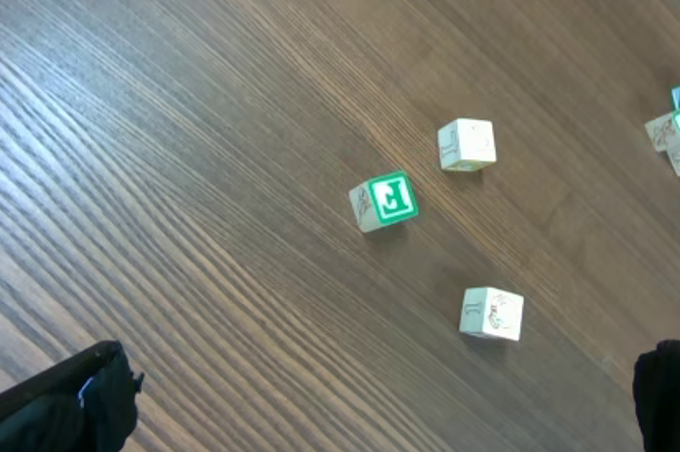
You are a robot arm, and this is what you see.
Projected onto the approach axis, the distance from the fingertips to the plain pale cube at [493, 308] comes to 206 millimetres.
Seen from the wrist camera, the plain pale cube at [493, 308] is offset from the fingertips by 66 millimetres to the right.
